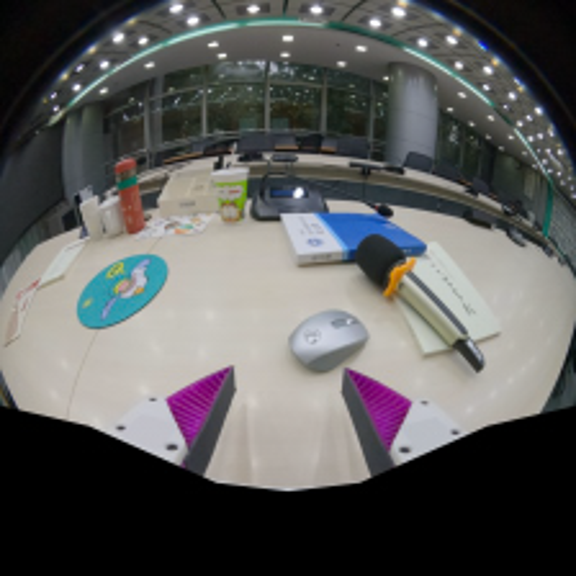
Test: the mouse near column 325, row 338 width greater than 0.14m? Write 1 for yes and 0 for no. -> 0
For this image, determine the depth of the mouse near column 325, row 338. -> It's roughly 9.2in from the lens.
